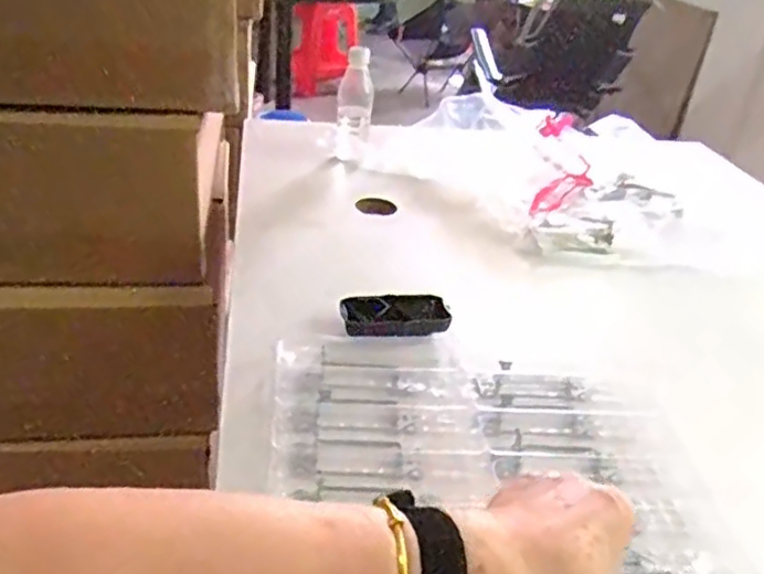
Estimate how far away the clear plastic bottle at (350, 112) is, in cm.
111.1
